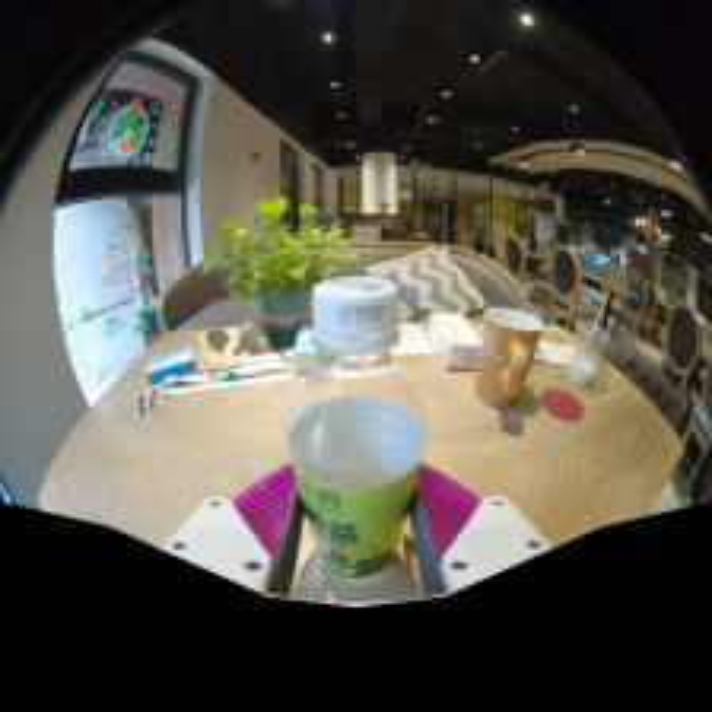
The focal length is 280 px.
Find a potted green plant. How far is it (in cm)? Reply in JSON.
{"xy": [271, 262], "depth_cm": 48.4}
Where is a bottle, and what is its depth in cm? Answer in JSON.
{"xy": [357, 427], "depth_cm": 8.7}
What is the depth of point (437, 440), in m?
0.32
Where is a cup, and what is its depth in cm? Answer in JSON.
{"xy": [510, 338], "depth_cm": 31.6}
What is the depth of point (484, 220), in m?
5.59
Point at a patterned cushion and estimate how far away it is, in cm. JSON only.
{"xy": [430, 284], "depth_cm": 128.2}
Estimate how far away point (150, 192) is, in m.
1.02
